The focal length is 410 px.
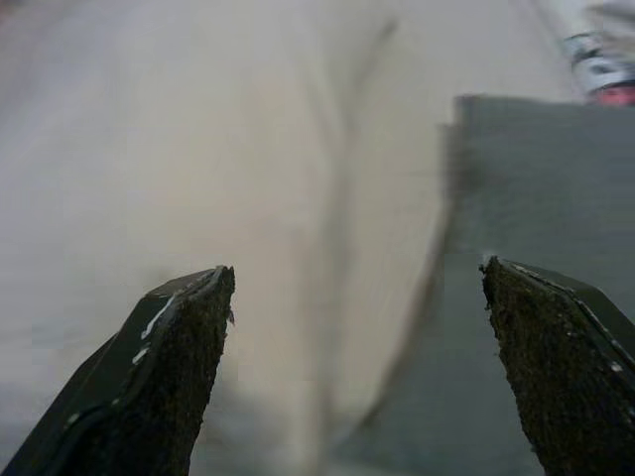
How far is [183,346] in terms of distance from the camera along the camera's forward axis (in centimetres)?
7.7

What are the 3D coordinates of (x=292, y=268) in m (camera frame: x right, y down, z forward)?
(-0.018, 0.019, 0.260)

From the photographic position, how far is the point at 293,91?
32.5cm

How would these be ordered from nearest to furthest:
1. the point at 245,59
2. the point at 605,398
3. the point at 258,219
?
the point at 605,398 → the point at 258,219 → the point at 245,59

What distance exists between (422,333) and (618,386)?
0.241 metres

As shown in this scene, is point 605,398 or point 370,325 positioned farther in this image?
point 370,325

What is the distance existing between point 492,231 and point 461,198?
0.227 ft

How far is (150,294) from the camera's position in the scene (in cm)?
8.4

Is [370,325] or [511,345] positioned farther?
[370,325]

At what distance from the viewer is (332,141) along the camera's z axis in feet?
1.107

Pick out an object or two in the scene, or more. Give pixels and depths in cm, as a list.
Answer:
- grey pillow (536, 189): 31.4 cm

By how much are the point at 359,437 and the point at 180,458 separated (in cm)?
25.9

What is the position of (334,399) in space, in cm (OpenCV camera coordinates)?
(1.1, 12.5, 31.6)

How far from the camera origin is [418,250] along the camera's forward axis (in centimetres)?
40.0

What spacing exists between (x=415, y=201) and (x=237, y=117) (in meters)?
0.219

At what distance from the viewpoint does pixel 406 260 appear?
0.392 metres

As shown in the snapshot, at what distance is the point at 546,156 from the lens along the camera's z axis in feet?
1.095

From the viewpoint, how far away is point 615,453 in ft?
0.203
